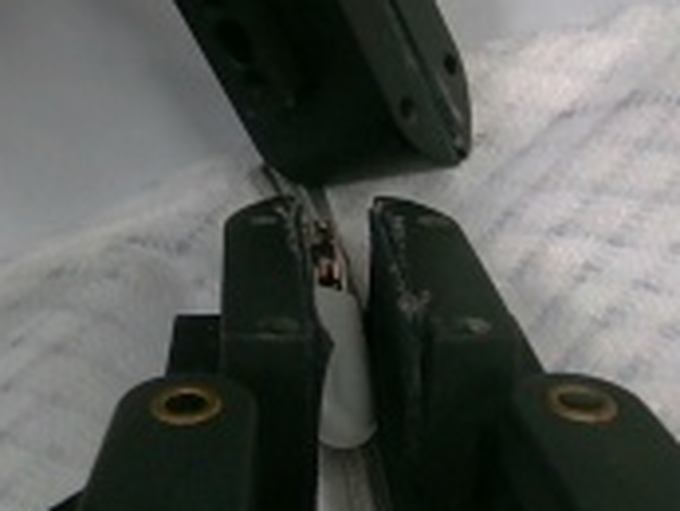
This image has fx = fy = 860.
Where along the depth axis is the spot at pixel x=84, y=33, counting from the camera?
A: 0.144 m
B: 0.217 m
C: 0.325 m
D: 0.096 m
A
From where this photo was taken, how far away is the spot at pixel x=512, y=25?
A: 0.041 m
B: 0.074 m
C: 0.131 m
C
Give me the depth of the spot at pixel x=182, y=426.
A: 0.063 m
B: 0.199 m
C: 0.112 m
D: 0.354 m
A
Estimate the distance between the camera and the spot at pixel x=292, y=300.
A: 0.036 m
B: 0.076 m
B
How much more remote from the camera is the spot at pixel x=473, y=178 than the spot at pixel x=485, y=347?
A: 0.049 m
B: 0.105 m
A
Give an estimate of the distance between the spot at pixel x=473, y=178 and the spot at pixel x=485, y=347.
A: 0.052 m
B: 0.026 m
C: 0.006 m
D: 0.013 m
A
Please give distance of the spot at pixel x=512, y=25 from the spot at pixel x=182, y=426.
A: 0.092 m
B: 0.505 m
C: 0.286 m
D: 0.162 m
A
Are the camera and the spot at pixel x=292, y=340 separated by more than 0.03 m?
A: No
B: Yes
B
